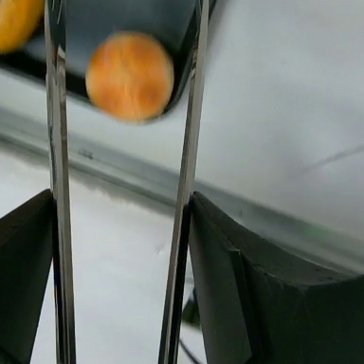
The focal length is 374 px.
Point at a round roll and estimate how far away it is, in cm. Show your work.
Pixel: (130, 76)
Edge pixels: (129, 31), (129, 122)
Apparent span = 122 - 31 = 91 px
Physical span ≈ 6.7 cm
Distance = focal length * physical span / apparent span = 374 * 6.7 / 91 = 27.5 cm
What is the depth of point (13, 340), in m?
0.098
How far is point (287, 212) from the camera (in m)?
0.321
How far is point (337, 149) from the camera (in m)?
0.287
